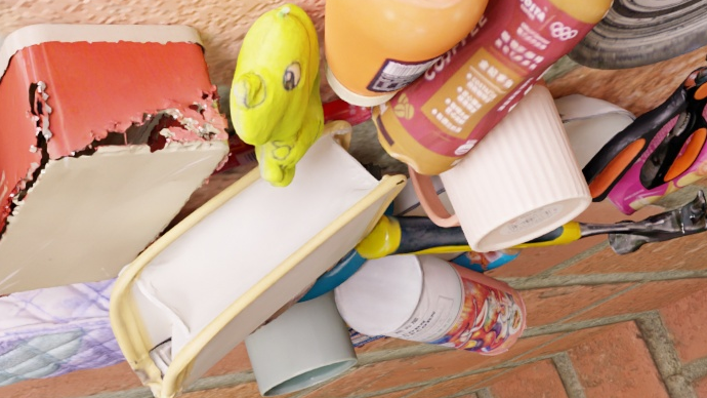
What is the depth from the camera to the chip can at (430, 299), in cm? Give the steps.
Opposite edges: (334, 290), (526, 321)
Real size across the line of sight ≈ 15.7 cm
Size in pixels = sqrt((526 - 334)^2 + (321 - 290)^2) = 194 px
Focal length ≈ 940 px
Depth = focal length * real size / size in pixels = 940 * 15.7 / 194 = 76.1 cm
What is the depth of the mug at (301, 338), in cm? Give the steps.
Opposite edges: (249, 359), (348, 328)
Real size across the line of sight ≈ 8.7 cm
Size in pixels = sqrt((348 - 249)^2 + (359 - 328)^2) = 104 px
Depth = focal length * real size / size in pixels = 940 * 8.7 / 104 = 78.6 cm
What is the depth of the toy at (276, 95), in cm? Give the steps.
Opposite edges: (272, 9), (284, 186)
Real size across the line of sight ≈ 8.3 cm
Size in pixels = sqrt((284 - 272)^2 + (186 - 9)^2) = 177 px
Depth = focal length * real size / size in pixels = 940 * 8.3 / 177 = 44.1 cm
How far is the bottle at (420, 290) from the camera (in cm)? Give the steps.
Opposite edges: (339, 286), (492, 278)
Real size across the line of sight ≈ 14.6 cm
Size in pixels = sqrt((492 - 339)^2 + (286 - 278)^2) = 153 px
Depth = focal length * real size / size in pixels = 940 * 14.6 / 153 = 89.7 cm
